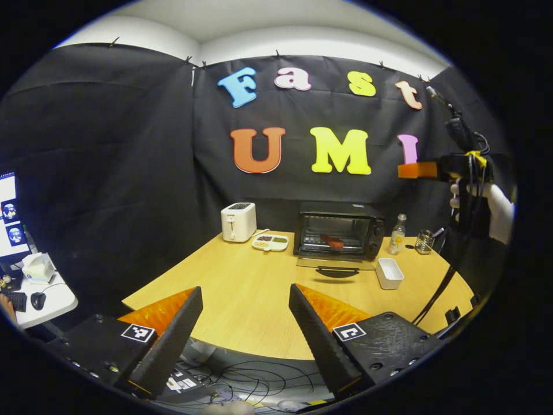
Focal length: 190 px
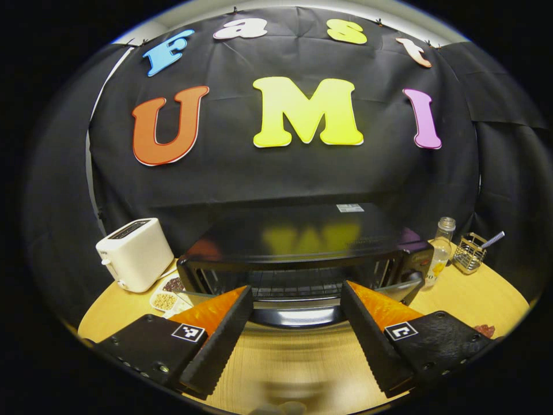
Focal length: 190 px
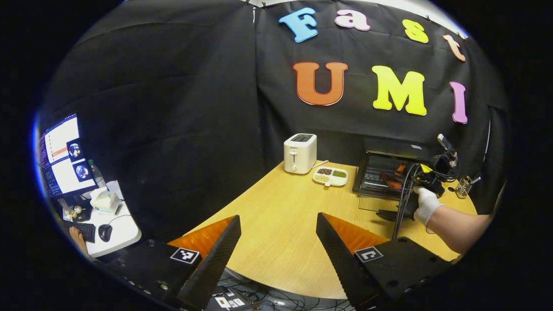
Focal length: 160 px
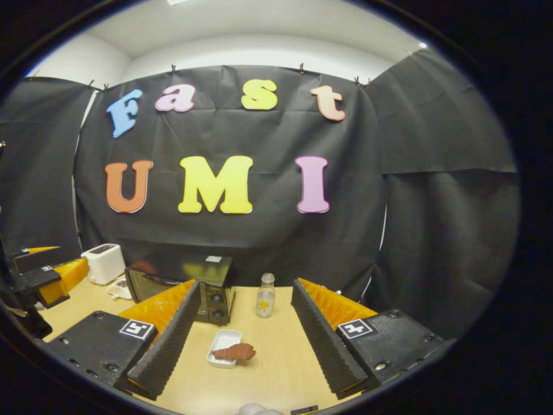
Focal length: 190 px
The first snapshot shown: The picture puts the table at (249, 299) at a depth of 41.7 centimetres.
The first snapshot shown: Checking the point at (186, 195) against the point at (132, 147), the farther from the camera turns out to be the point at (186, 195).
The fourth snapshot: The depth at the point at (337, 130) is 88.5 centimetres.
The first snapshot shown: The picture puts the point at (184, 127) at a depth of 85.8 centimetres.
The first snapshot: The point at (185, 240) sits 96.3 centimetres from the camera.
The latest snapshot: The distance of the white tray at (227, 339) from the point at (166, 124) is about 110.9 centimetres.
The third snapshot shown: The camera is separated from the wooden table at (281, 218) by 45.1 centimetres.
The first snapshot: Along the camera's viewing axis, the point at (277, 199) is 101.6 centimetres out.
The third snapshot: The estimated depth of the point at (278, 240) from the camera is 36.3 centimetres.
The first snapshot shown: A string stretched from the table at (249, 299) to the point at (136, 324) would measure 40.8 centimetres.
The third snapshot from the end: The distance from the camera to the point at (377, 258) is 16.4 centimetres.
